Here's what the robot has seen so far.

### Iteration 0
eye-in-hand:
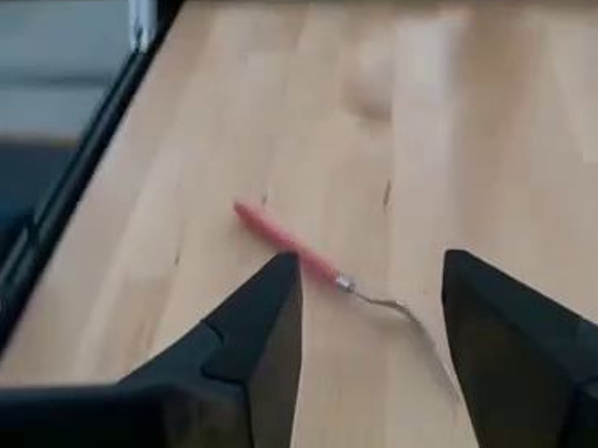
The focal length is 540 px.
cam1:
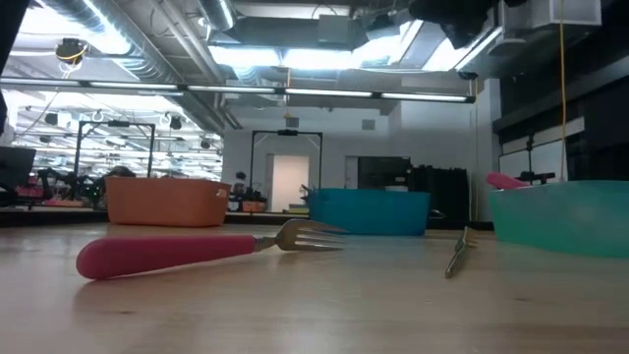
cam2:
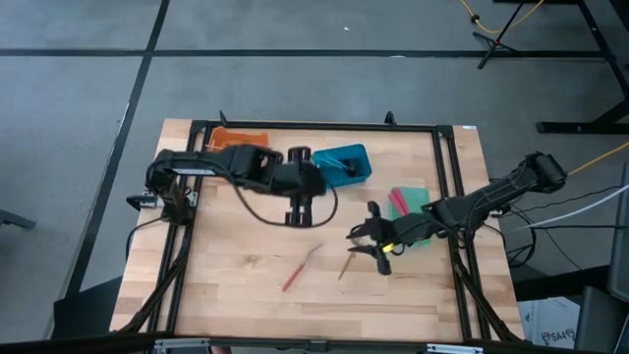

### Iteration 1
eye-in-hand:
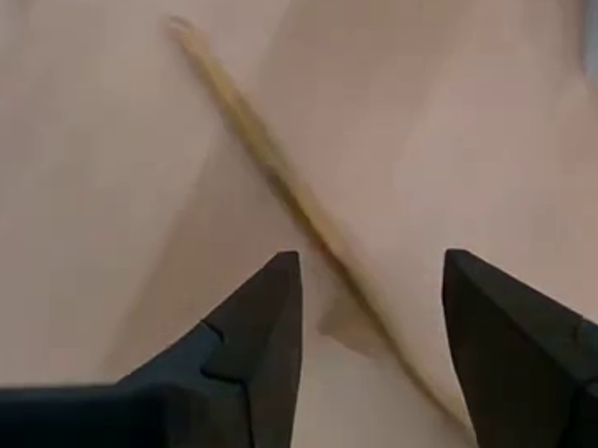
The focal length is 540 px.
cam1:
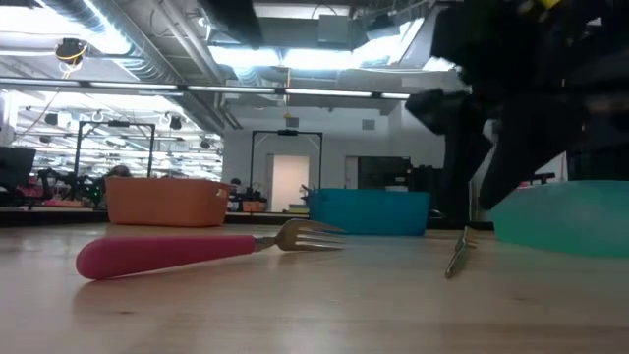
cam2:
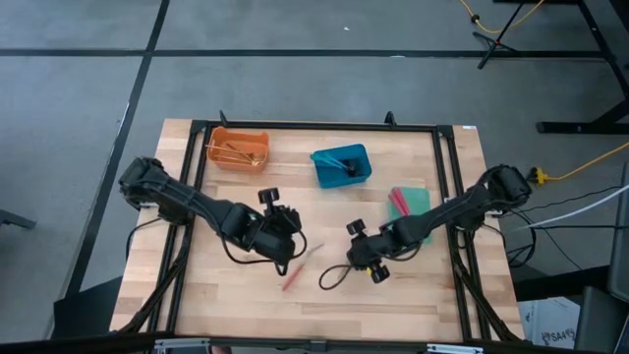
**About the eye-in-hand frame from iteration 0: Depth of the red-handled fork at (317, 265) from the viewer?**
13.7 inches

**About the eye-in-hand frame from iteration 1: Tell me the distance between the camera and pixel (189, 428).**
1.7 inches

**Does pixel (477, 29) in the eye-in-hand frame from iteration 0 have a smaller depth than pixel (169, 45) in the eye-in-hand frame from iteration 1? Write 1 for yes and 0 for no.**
0

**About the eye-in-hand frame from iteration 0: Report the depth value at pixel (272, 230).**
14.6 inches

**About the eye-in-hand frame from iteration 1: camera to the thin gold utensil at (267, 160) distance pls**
5.9 inches

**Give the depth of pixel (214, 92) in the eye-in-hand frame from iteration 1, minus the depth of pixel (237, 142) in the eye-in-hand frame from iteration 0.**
-11.5 inches

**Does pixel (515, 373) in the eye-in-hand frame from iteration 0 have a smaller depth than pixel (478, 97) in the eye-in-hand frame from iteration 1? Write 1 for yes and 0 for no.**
1

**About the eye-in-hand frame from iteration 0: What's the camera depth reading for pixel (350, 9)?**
21.8 inches

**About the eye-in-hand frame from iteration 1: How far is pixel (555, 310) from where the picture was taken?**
3.1 inches

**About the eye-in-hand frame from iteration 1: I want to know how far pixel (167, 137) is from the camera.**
5.8 inches

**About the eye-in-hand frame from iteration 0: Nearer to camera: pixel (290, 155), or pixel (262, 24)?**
pixel (290, 155)

